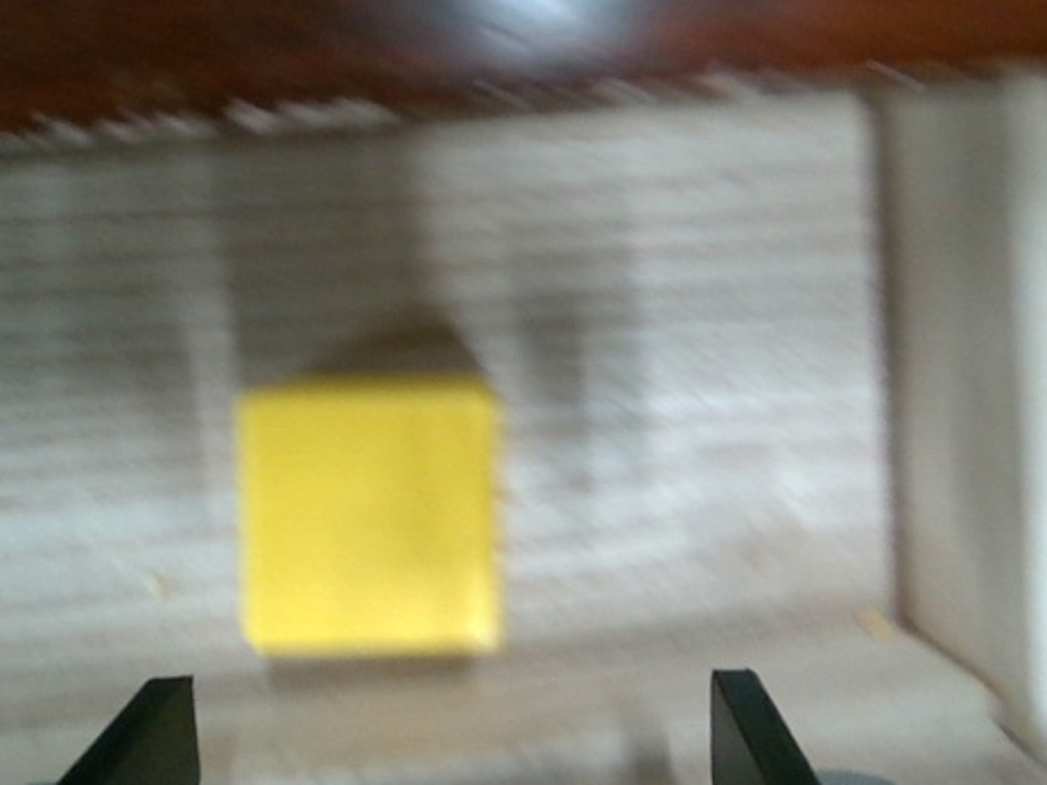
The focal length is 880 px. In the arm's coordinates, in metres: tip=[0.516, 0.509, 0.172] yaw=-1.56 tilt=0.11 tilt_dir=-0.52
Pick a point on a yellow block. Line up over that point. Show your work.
Yellow block: at (367, 473)
Spot straight below the gripper: (454, 606)
Offset right in the image ≈ -0.016 m
Offset up in the image ≈ 0.041 m
Image right, in the arm's axes = (cos(yaw), sin(yaw)) = (cos(-1.56), sin(-1.56)) = (0.011, -1.000)
Image up, in the arm's axes = (-sin(yaw), cos(yaw)) = (1.000, 0.011)
Move = offset right × image right + offset up × image up = -0.016 × (0.011, -1.000) + 0.041 × (1.000, 0.011) = (0.041, 0.016) m
New position = tip + move = (0.516, 0.509) + (0.041, 0.016) = (0.557, 0.525) m
Distance to move = √(0.041² + 0.016²) = 0.044 m
Lined up to begin with (within 0.02 m)? 0.044 ≥ 0.02, so no
